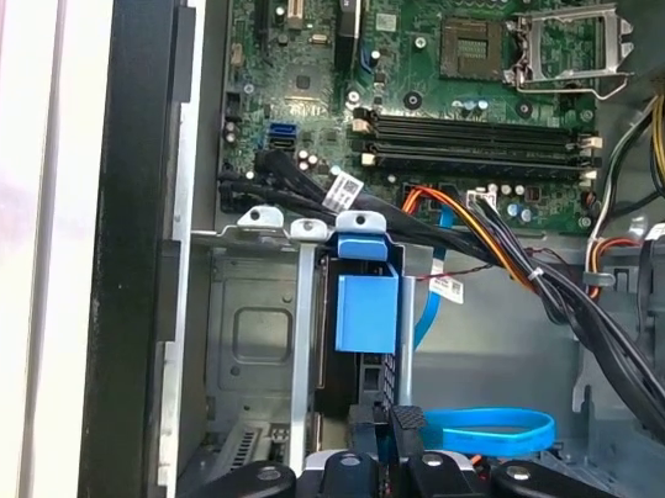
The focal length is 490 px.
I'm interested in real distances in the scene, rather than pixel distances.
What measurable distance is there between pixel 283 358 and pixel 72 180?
7.07 inches

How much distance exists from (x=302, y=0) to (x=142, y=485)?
27.6 cm

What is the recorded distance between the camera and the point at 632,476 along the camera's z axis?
27.4 centimetres

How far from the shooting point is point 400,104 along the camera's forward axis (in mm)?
314

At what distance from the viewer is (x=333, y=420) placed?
17.2 cm

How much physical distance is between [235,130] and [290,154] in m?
0.04

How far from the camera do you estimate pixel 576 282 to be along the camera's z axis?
314mm

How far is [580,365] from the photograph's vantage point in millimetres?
274

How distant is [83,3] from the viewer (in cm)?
32.8

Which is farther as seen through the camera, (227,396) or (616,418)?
(227,396)

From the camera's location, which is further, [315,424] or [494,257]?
[494,257]

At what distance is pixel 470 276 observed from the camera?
0.33 m

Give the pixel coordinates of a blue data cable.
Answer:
[489, 429]

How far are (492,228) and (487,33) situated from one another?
0.462 feet

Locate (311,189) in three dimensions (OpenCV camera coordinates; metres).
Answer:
(-0.010, -0.030, 0.248)

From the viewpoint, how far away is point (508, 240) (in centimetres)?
26.2

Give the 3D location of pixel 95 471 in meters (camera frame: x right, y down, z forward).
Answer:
(-0.070, 0.066, 0.147)

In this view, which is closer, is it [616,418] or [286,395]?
[616,418]
